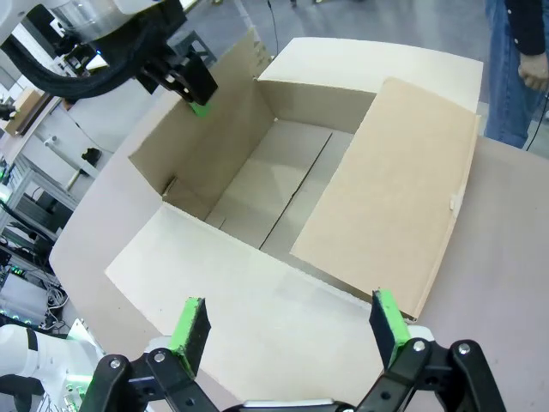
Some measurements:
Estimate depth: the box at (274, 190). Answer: 475mm
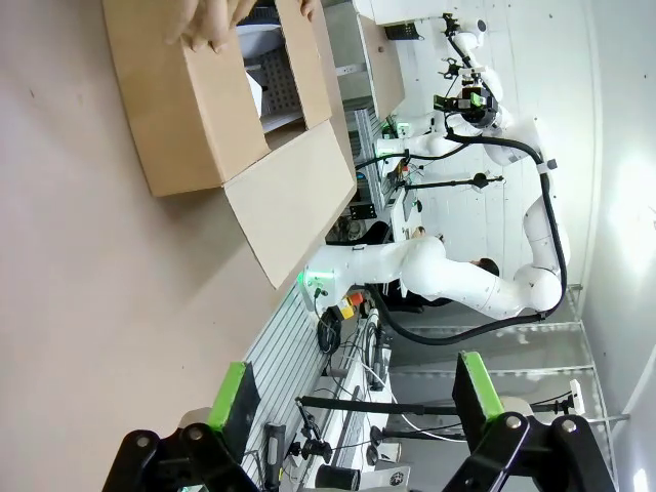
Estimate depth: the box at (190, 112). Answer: 312mm
